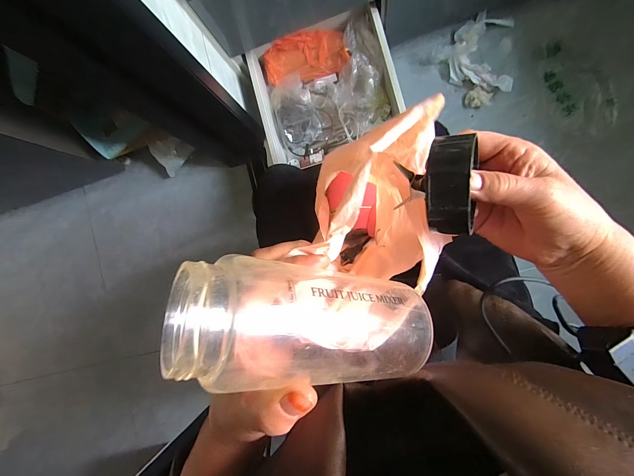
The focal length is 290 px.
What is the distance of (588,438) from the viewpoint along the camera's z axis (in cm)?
12.5

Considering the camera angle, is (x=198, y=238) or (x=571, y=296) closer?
(x=571, y=296)

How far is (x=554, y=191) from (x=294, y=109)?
0.823 metres

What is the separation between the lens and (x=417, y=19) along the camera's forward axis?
0.987m

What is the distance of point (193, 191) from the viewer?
113.0 cm

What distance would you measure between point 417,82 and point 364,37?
277 millimetres

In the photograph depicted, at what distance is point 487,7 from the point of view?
37.00 inches

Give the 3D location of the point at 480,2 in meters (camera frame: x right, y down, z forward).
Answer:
(0.526, -0.759, 0.940)

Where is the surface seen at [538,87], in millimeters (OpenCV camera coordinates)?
(703, -475, 925)

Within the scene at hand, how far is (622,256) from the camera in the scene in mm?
214

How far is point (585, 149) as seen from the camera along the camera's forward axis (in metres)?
0.909

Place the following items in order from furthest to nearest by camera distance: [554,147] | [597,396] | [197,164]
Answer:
[197,164] > [554,147] > [597,396]

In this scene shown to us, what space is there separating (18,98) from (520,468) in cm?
118.5

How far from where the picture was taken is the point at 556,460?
114 mm

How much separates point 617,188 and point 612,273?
1.016m

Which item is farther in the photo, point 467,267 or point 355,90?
point 355,90

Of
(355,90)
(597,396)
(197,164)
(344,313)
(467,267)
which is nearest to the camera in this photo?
(597,396)

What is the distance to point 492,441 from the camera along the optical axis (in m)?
0.132

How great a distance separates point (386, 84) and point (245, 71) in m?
0.424

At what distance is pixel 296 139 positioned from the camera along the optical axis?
889 mm

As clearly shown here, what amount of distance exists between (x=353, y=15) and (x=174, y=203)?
89.7 cm

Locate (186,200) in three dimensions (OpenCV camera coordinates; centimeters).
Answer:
(-50.8, -14.8, 114.0)

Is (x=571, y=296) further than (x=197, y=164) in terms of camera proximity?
No
